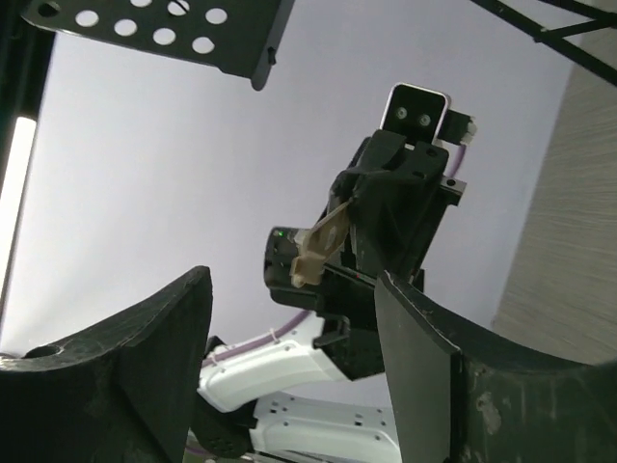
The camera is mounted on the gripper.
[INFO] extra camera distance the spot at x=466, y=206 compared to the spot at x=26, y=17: 351 mm
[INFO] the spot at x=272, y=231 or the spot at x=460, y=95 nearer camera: The spot at x=272, y=231
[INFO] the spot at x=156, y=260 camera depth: 816 mm
